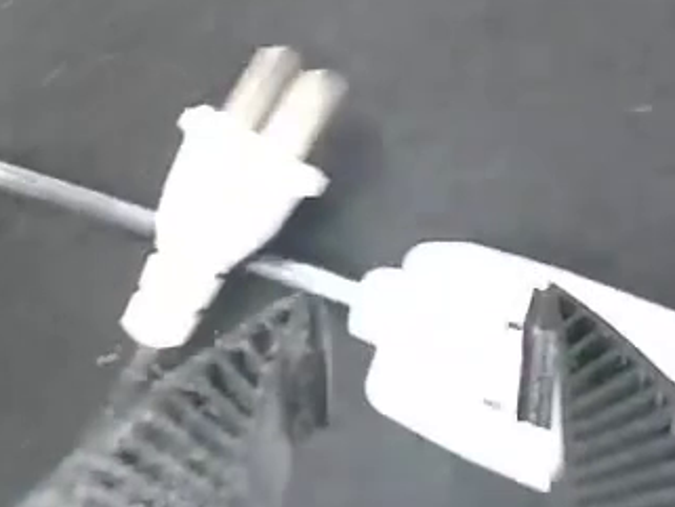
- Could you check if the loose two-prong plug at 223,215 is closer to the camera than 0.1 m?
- No.
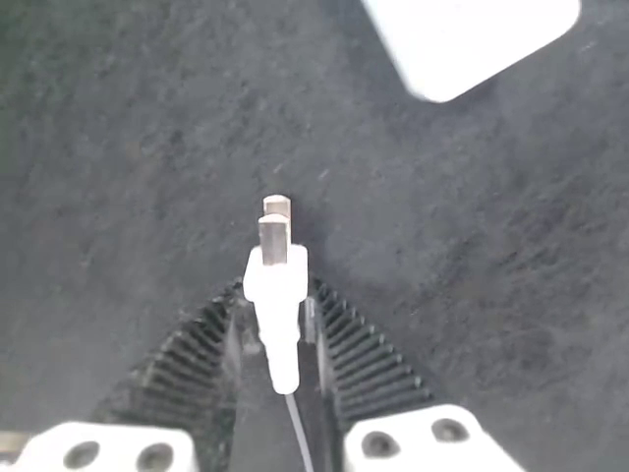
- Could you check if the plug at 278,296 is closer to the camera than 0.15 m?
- Yes.
